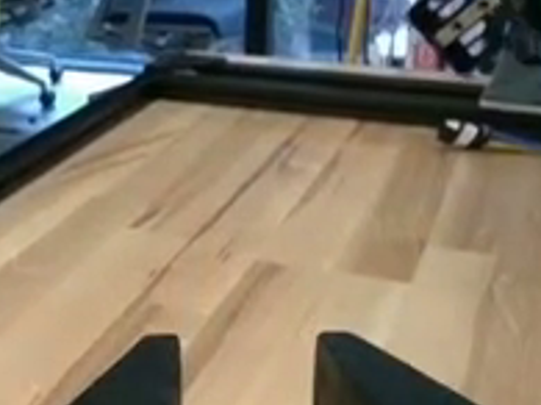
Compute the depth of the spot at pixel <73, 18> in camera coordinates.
356.0 cm
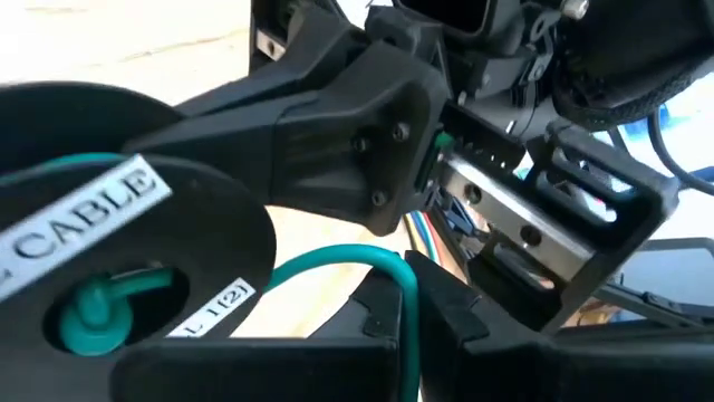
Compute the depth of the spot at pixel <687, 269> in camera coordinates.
113.0 cm
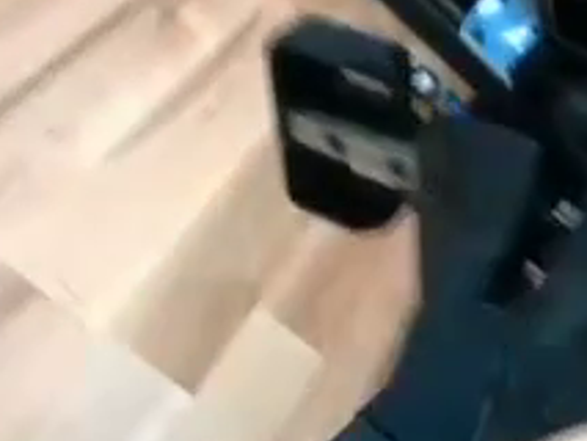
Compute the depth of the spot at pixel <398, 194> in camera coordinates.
24.3 cm
